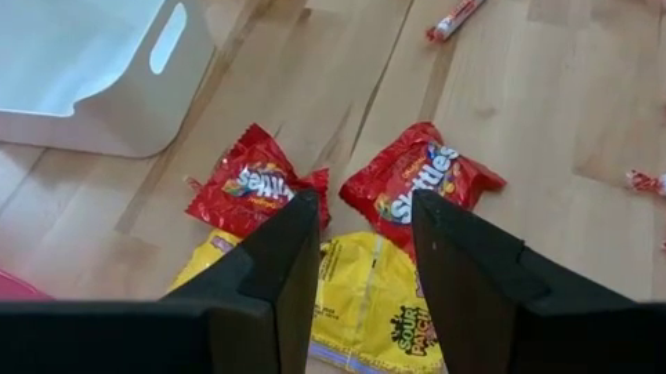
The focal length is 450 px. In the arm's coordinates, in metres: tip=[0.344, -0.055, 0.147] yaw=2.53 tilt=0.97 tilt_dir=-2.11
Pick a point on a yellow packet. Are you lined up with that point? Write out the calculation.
Yellow packet: pixel (366, 290)
Going straight down, the gripper lands at: (376, 332)
Gap right in the picture ≈ -0.004 m
Gap up in the picture ≈ 0.020 m
Picture right, in the arm's axes = (cos(yaw), sin(yaw)) = (cos(2.53), sin(2.53)) = (-0.819, 0.574)
Picture up, in the arm's axes = (-sin(yaw), cos(yaw)) = (-0.574, -0.819)
Move = gap right × picture right + gap up × picture up = -0.004 × (-0.819, 0.574) + 0.020 × (-0.574, -0.819) = (-0.008, -0.019) m
New position = tip + move = (0.344, -0.055) + (-0.008, -0.019) = (0.336, -0.074) m
Distance to move = √((-0.008)² + (-0.019)²) = 0.021 m
Lined up (within 0.02 m)? 0.021 ≥ 0.02, so no
